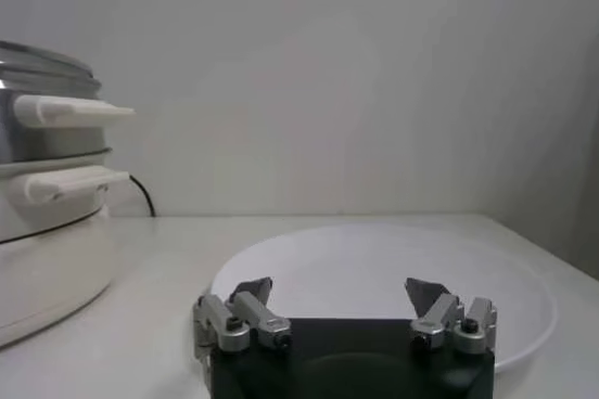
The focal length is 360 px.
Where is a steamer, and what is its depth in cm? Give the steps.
Pixel: (26, 249)
Opposite edges: (52, 51), (52, 323)
Size in pixels = 323 - 51 = 272 px
Actual size ≈ 23.2 cm
Distance = focal length * actual size / size in pixels = 360 * 23.2 / 272 = 30.7 cm
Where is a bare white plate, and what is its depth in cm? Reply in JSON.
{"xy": [384, 271], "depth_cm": 42.8}
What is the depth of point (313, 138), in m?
0.66
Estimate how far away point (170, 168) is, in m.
0.66
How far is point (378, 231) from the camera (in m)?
0.49
